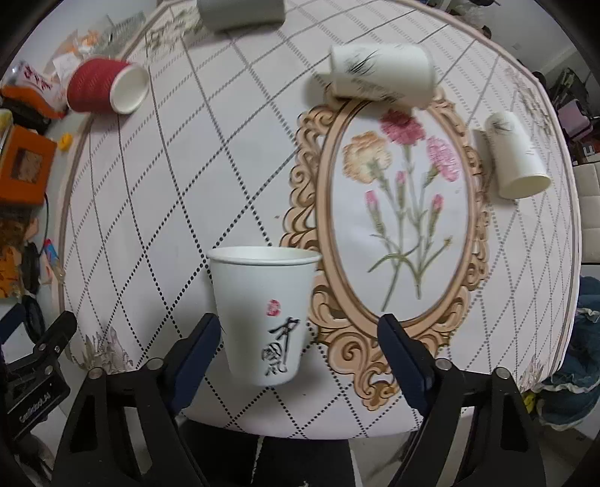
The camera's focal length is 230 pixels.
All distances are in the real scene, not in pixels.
[request] How much distance lies between point (372, 193) and point (252, 176), point to point?
[reply] 10.4 cm.
[request] How far is point (313, 70) from me, looking through this camera?
[reply] 18.7 cm.
[request] Checking: how far is point (252, 176) from my camera right now?
[reply] 18.8 cm.
[request] Guess how far point (259, 97) is from the lens.
[reply] 18.8 cm.
[request] Depth estimate for point (491, 215), please.
[reply] 18.6 cm.
[request] does point (363, 230) sit further than 8 cm away from the lens
Answer yes or no.
[reply] Yes.
[request] Let me know the depth of point (227, 150).
[reply] 18.8 cm.
